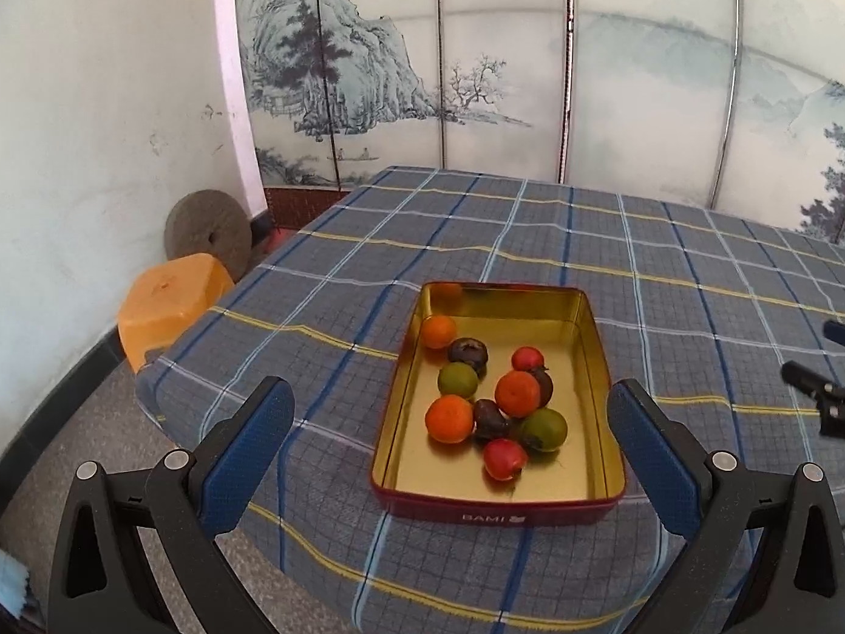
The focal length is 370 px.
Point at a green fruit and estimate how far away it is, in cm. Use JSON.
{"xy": [459, 381], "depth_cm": 31.0}
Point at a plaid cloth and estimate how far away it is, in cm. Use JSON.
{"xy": [702, 301], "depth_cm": 42.5}
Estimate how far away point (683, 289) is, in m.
0.451
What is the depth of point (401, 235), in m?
0.590
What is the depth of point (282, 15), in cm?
117.8
